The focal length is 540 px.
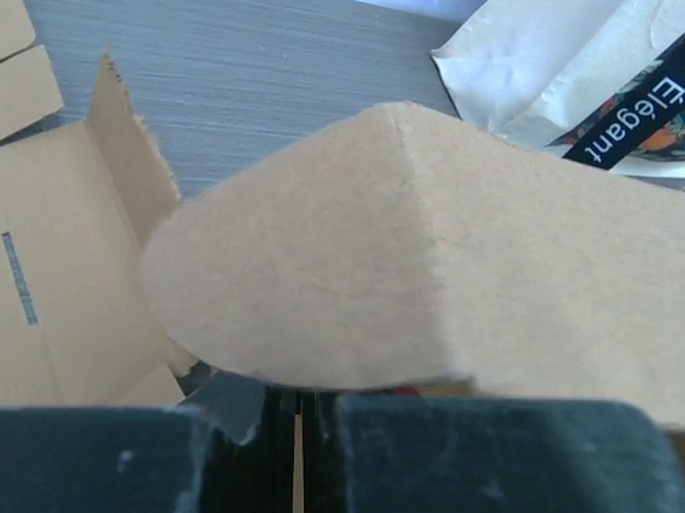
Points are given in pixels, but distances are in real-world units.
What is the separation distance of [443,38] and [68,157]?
0.41 meters

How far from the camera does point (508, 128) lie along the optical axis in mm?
463

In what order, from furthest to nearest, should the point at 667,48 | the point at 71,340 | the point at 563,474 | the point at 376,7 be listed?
1. the point at 376,7
2. the point at 667,48
3. the point at 71,340
4. the point at 563,474

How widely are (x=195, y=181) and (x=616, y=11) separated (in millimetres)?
319

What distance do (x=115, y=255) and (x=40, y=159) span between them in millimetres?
81

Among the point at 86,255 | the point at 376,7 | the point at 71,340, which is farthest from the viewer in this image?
the point at 376,7

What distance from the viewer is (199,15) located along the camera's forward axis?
17.82 inches

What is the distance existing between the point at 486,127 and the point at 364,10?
189 millimetres

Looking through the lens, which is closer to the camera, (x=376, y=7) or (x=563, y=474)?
(x=563, y=474)

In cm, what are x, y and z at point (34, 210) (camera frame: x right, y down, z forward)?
(-17.8, -2.7, 29.7)

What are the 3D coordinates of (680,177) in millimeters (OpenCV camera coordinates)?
(361, -85, 591)

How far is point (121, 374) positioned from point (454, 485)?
0.880 ft

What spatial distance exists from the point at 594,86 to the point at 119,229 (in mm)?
369

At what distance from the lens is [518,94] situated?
452 millimetres

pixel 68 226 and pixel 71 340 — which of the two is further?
pixel 68 226

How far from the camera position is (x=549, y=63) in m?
0.43

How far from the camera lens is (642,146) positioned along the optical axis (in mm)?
509

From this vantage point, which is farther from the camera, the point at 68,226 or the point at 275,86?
the point at 275,86

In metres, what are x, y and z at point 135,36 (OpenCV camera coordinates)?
(-0.163, -0.174, 0.410)

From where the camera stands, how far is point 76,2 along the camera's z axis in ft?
1.33

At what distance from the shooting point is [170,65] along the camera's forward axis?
40.5cm

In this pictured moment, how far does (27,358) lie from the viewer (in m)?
0.25

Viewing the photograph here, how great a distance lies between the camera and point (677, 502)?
3.2 cm
